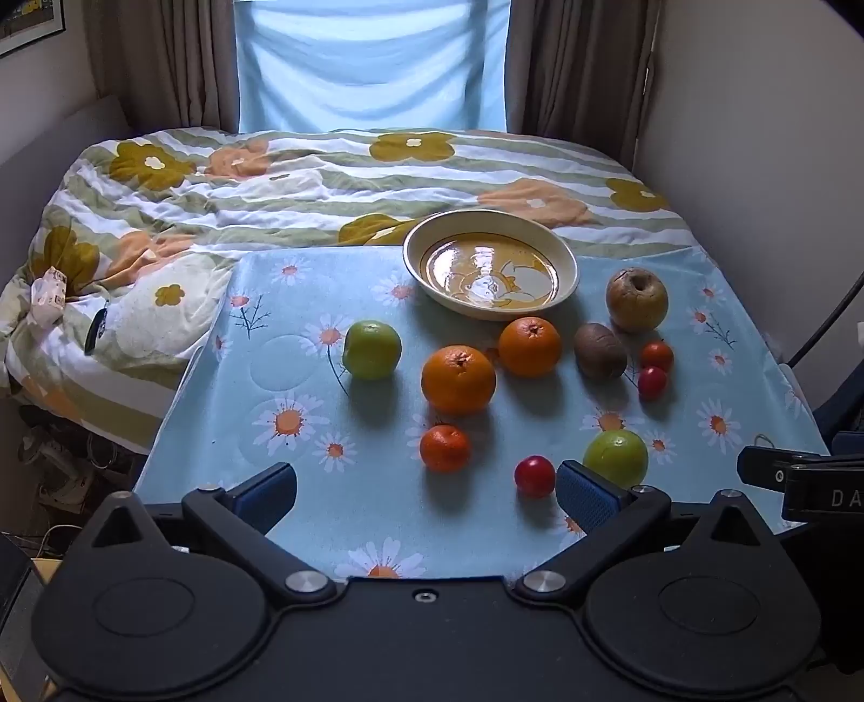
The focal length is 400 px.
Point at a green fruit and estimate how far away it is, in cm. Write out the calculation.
Position in the image: (373, 344)
Opposite edges: (368, 379), (376, 321)
Span in pixels = sqrt((376 - 368)^2 + (379 - 321)^2) = 59 px
Physical span ≈ 5.0 cm
Distance = focal length * physical span / span in pixels = 400 * 5.0 / 59 = 33.9 cm
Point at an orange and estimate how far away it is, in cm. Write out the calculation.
Position in the image: (457, 381)
Opposite edges: (421, 379), (495, 379)
Span in pixels = 495 - 421 = 74 px
Physical span ≈ 6.0 cm
Distance = focal length * physical span / span in pixels = 400 * 6.0 / 74 = 32.4 cm
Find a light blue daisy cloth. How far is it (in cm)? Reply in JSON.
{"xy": [262, 396], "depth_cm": 34.9}
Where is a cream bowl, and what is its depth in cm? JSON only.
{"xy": [445, 225], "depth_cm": 48.7}
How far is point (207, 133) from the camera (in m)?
1.202
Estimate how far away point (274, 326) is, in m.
0.404
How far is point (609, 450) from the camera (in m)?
0.274
